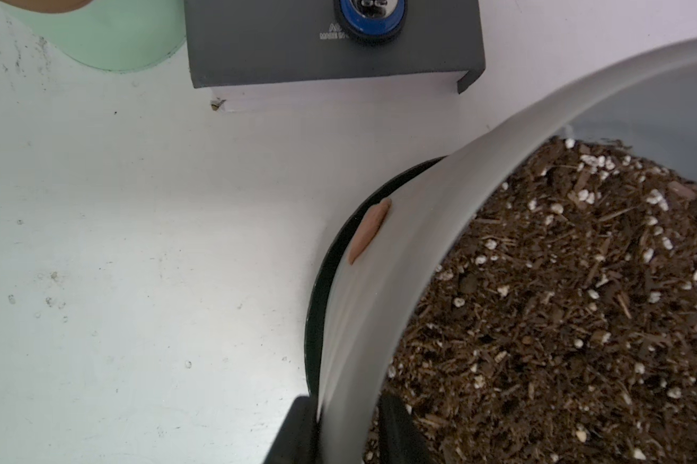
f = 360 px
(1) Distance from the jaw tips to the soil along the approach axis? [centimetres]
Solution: 4.3 centimeters
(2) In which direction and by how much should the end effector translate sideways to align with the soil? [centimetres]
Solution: 9.4 centimeters right
